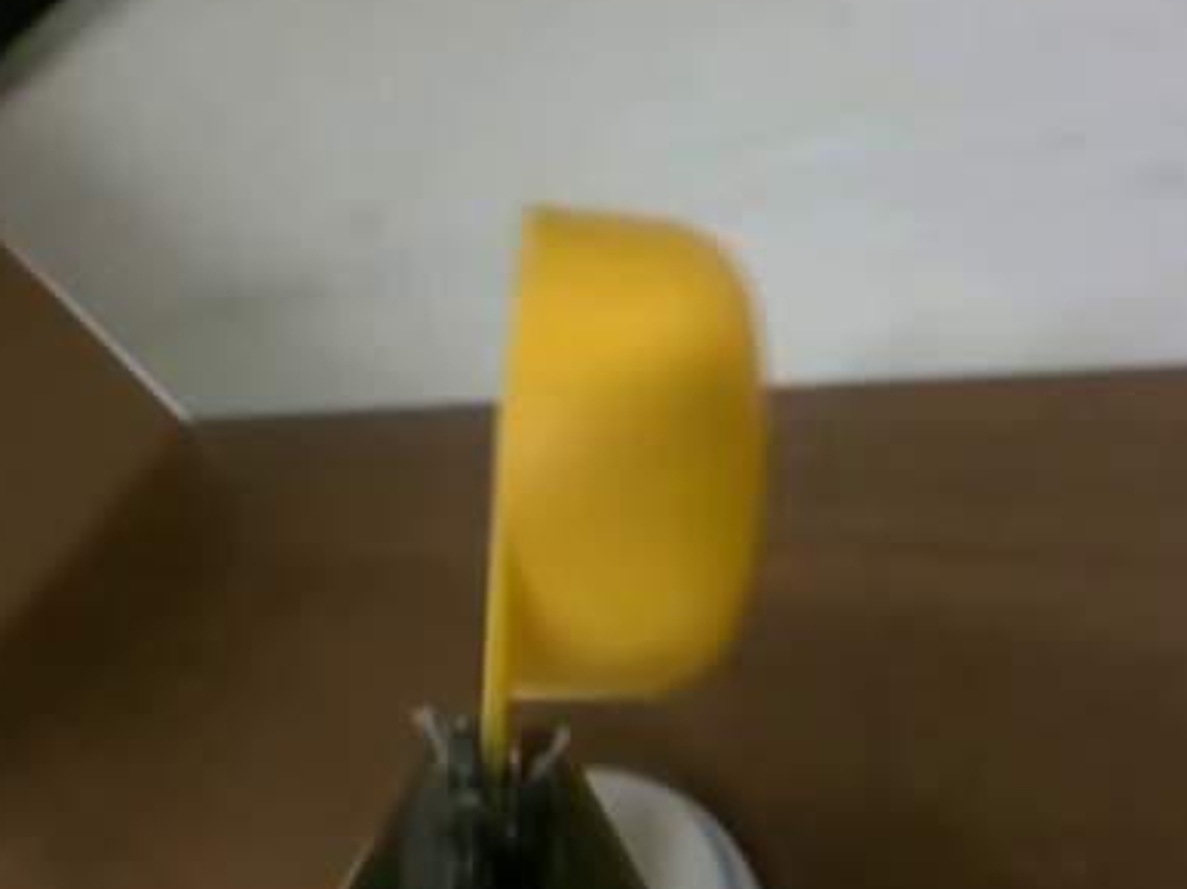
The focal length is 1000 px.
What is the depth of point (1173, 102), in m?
0.36
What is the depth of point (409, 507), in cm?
71.5
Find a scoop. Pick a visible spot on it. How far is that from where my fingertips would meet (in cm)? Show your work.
Where the fingertips would meet: pixel (510, 771), depth ≈ 9.5 cm
Scoop: pixel (633, 421), depth ≈ 9.7 cm
Ahead = object depth - fingertip depth = 9.7 - 9.5 = 0.2 cm
Right of the fingertips ≈ 1.2 cm
Down from the fingertips ≈ -3.3 cm
Straight-line distance = √(ahead² + right² + down²) = √(0.2² + 1.2² + (-3.3)²) = 3.5 cm
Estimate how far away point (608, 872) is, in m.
0.06
